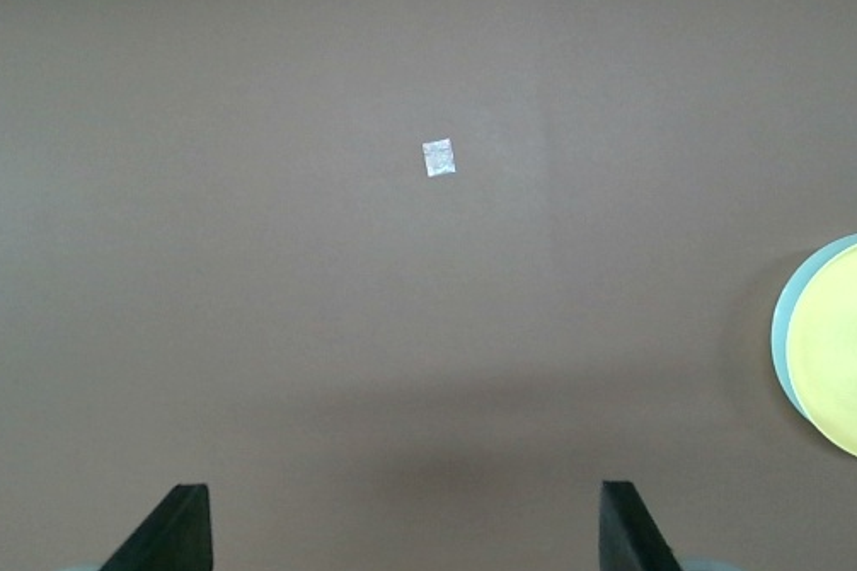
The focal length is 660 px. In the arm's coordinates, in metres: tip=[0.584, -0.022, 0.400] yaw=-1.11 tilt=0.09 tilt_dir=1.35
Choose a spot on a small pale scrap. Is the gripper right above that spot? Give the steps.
Small pale scrap: at (438, 150)
Spot straight below the gripper: (469, 305)
Gap right in the picture: about -0.024 m
Gap up in the picture: about 0.132 m
Picture right, in the arm's axes = (cos(yaw), sin(yaw)) = (cos(-1.11), sin(-1.11)) = (0.445, -0.896)
Picture up, in the arm's axes = (-sin(yaw), cos(yaw)) = (0.896, 0.445)
Move = gap right * picture right + gap up * picture up = -0.024 * (0.445, -0.896) + 0.132 * (0.896, 0.445) = (0.108, 0.080) m
New position = tip + move = (0.584, -0.022) + (0.108, 0.080) = (0.692, 0.058) m
Length of the move = sqrt(0.108^2 + 0.080^2) = 0.134 m
Lined up (within 0.02 m)? 0.134 >= 0.02, so no
